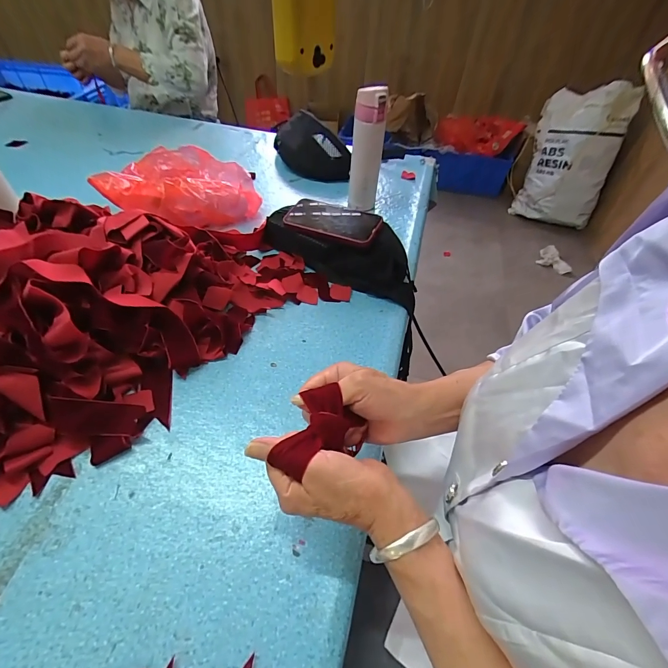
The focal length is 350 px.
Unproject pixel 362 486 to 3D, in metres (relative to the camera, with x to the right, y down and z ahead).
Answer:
(0.022, 0.118, 0.269)

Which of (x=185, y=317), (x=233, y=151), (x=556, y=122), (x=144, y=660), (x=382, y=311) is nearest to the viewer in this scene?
(x=144, y=660)

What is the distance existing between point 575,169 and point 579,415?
2153 mm

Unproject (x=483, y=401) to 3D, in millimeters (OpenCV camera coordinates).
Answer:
(130, 59, 301)

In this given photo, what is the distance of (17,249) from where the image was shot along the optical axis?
422 mm

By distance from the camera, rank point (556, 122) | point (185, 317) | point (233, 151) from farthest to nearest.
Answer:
1. point (556, 122)
2. point (233, 151)
3. point (185, 317)

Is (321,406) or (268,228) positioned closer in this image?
(321,406)

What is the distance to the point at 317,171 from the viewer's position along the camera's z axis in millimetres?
920

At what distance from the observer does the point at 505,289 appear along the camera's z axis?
1.732 metres

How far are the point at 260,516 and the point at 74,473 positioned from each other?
0.693ft

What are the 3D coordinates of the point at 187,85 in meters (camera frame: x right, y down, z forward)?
(-0.434, -0.734, 1.024)

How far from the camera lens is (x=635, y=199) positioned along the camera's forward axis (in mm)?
1801

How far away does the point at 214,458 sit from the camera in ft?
1.297

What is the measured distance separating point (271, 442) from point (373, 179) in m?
0.597

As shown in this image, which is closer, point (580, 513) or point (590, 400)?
point (580, 513)

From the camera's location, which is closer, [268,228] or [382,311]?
[382,311]

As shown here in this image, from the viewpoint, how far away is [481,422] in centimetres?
29.7

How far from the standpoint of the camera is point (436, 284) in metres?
1.686

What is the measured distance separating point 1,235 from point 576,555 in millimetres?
632

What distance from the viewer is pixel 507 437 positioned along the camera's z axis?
0.884 feet

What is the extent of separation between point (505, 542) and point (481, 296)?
5.365 feet

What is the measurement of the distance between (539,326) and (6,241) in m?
0.598

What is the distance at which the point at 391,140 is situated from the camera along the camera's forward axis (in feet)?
6.935
